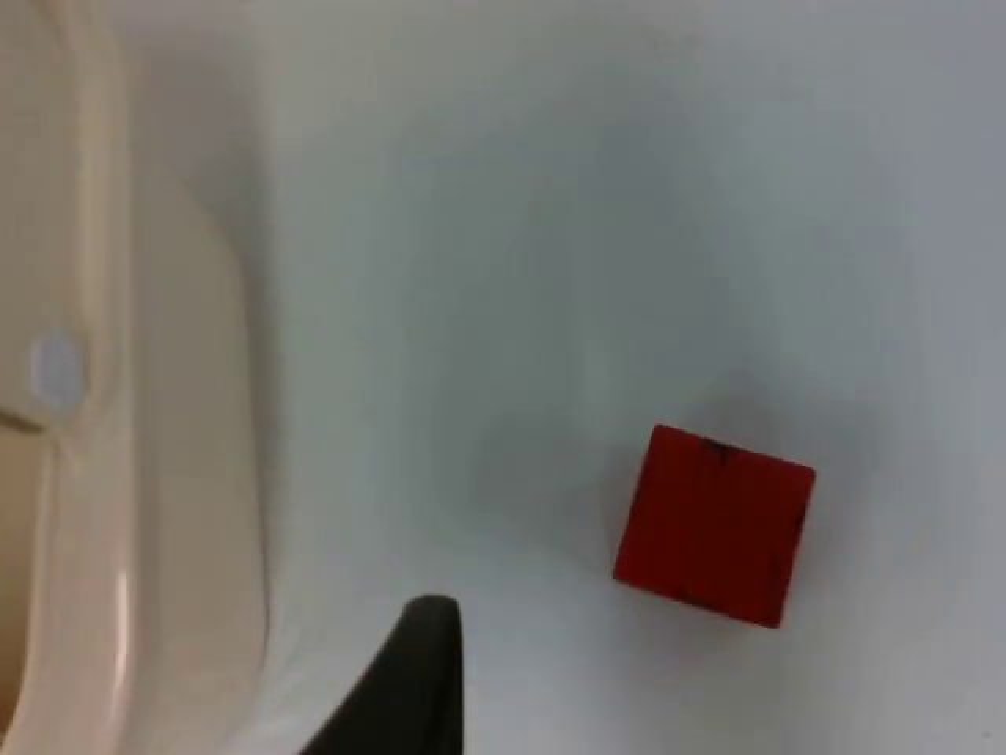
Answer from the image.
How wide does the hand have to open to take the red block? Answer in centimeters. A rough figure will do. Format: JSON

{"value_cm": 5}

